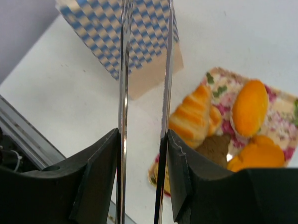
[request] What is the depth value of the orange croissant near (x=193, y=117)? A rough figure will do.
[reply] approximately 13 inches
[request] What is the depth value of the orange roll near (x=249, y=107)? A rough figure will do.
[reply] approximately 14 inches
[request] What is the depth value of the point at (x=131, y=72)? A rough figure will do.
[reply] approximately 15 inches
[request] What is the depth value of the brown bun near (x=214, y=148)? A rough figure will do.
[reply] approximately 14 inches
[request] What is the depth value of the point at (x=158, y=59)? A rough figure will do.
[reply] approximately 16 inches
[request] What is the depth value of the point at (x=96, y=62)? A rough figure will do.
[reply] approximately 22 inches
